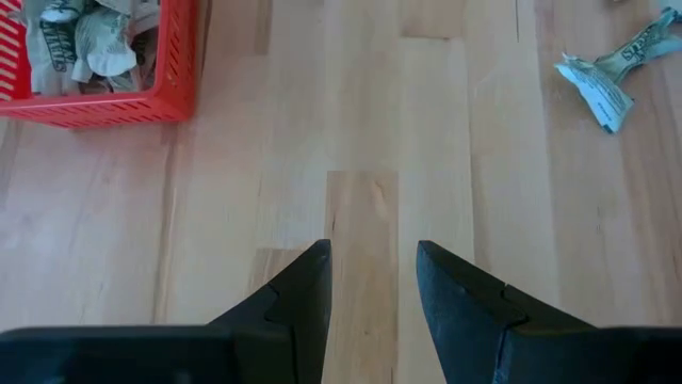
Input: left shift needed to align gripper with the red bin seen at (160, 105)? (yes/no)
Output: Yes
Input: vertical gripper-frame offset to the red bin? Give it in inches. Answer in a sentence.
Output: Aligning the fingers with the red bin, as seen in the wrist camera, takes a vertical move of 1.5 inches up.
